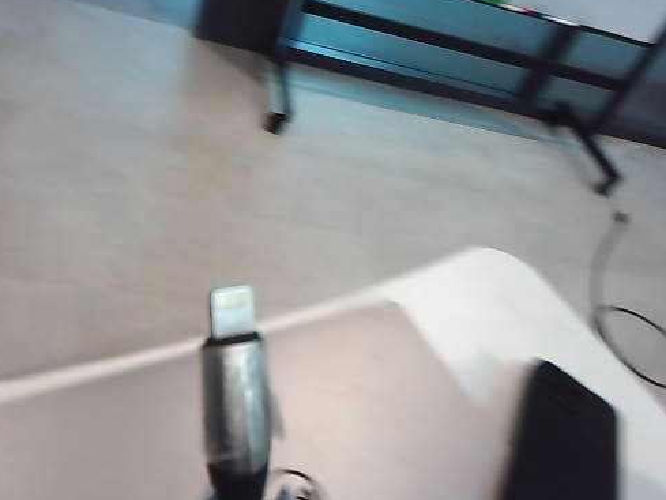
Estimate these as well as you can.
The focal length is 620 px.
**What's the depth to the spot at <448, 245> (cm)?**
178cm.

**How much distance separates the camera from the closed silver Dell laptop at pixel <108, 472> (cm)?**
32cm.

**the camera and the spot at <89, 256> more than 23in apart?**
Yes.

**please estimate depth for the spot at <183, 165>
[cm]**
166cm.

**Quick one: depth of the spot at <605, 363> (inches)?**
22in.

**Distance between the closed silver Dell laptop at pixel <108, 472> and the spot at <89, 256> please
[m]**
1.09m.

